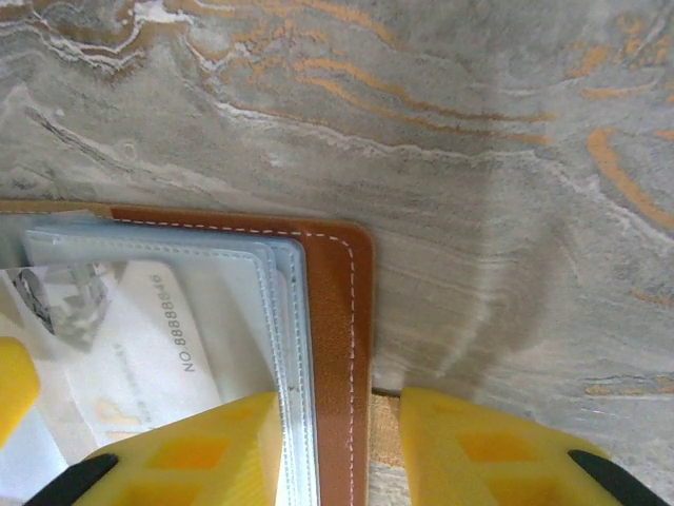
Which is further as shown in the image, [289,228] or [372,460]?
[372,460]

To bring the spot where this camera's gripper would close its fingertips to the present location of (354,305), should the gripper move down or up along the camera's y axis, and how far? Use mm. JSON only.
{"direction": "up", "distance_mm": 25}

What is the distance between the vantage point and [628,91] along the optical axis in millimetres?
61

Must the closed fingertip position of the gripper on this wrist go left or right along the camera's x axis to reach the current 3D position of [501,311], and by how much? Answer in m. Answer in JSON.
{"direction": "right", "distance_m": 0.031}

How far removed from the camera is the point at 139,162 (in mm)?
86

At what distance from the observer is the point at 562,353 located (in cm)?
8.0

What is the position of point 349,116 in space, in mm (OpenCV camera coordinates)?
(2, -24, 72)

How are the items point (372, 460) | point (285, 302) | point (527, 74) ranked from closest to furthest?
point (527, 74), point (285, 302), point (372, 460)

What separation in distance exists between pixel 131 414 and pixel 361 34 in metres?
0.102

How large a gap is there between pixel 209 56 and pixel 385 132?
0.115 ft

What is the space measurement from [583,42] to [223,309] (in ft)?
0.254

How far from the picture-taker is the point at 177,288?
85mm

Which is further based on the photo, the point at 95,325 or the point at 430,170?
the point at 95,325

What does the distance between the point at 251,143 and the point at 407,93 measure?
0.030 meters

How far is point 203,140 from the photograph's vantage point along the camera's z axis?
0.081 m

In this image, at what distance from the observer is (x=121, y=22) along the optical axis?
7.5 cm

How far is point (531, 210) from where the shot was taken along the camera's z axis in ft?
0.233

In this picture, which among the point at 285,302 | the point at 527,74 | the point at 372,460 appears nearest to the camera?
the point at 527,74

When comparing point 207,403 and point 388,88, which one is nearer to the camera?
point 388,88

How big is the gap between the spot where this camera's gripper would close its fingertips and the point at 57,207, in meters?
0.081

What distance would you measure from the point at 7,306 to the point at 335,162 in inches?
3.31

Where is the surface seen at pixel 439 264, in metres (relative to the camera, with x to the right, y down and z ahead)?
(0.019, 0.002, 0.079)

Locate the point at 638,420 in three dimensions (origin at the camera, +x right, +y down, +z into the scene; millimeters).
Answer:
(60, 33, 82)

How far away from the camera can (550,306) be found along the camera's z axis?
0.252 feet

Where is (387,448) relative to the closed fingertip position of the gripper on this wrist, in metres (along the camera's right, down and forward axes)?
(0.011, 0.012, 0.006)

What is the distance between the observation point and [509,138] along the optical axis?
67 mm

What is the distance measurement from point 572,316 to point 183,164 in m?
0.082
